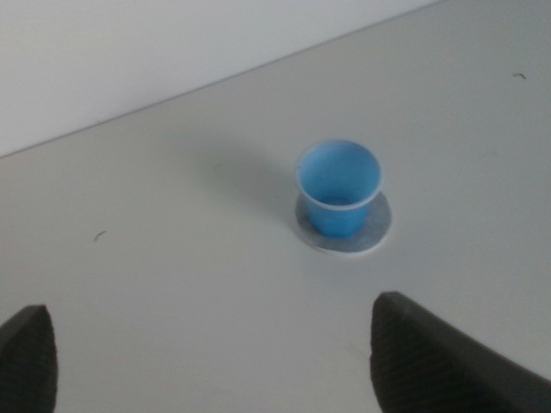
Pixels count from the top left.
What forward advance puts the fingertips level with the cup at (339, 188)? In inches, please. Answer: 14.3 inches
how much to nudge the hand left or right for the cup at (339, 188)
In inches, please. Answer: Right: 5.0 inches
